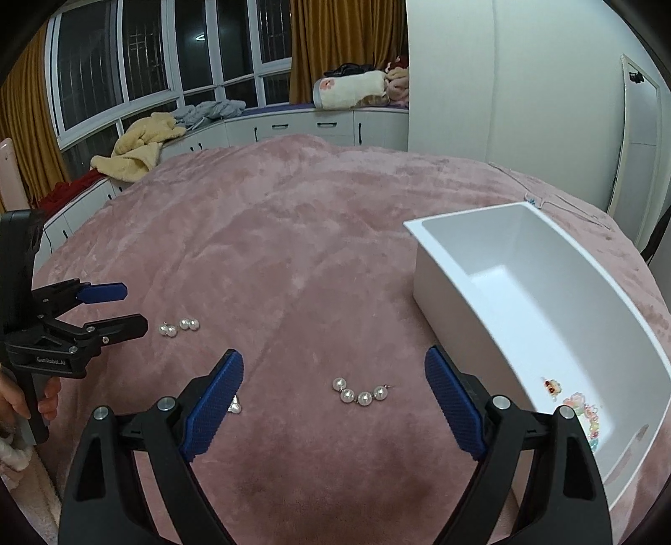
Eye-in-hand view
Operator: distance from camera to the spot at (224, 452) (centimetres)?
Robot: 16.5 centimetres
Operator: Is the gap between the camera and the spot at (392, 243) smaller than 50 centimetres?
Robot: yes
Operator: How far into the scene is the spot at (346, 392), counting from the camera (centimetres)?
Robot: 20.2 centimetres
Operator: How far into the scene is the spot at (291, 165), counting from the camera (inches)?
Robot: 21.9 inches
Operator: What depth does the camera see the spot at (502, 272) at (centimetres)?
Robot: 29.9 centimetres
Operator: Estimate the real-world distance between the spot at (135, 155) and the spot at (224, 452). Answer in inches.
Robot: 64.7 inches
